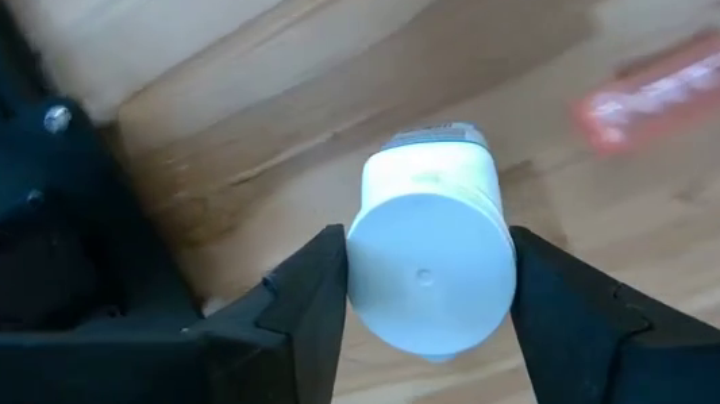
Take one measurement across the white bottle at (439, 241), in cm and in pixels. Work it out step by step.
Actual size ≈ 3.4 cm
Edges: (347, 244), (510, 240)
Size in the image = √((510 - 347)² + (244 - 240)²) = 163 px
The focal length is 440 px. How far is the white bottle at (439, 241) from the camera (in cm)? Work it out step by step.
Distance from the camera = focal length · actual size / size in the image = 440 · 3.4 / 163 = 9.2 cm
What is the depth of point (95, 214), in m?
0.186
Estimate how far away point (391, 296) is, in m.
0.094
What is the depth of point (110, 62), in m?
0.199
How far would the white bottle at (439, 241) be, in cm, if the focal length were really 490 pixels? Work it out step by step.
Distance from the camera = focal length · actual size / size in the image = 490 · 3.4 / 163 = 10.2 cm
